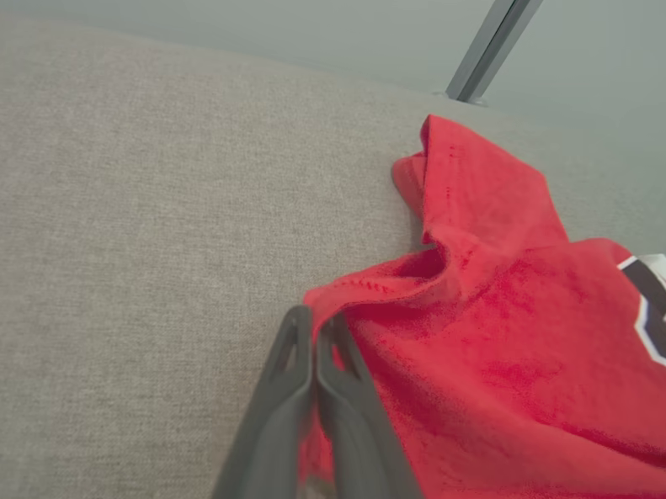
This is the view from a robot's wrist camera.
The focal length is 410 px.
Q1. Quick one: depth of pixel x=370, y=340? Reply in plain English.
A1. 13.1cm from the camera.

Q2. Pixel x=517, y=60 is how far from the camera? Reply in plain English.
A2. It's 66.6cm away.

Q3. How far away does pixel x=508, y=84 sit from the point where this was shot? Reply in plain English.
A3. I'd estimate 69.5cm.

